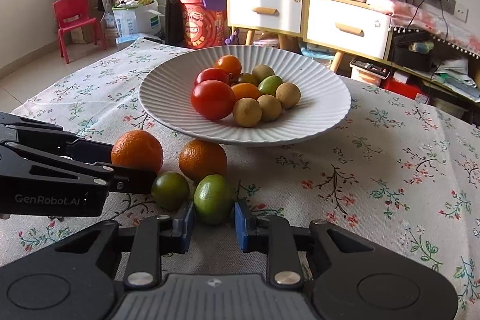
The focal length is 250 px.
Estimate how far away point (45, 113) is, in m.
0.295
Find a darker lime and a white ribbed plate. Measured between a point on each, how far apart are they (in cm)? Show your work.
Darker lime: at (169, 189), depth ≈ 16.3 cm
White ribbed plate: at (322, 114), depth ≈ 20.3 cm
Gap across the image ≈ 13.7 cm
Depth gap = 20.3 − 16.3 = 4.0 cm
Total distance = √(gap across the image² + depth gap²) = √(13.7² + 4.0²) = 14.3 cm
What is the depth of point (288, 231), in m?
0.084
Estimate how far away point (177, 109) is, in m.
0.226
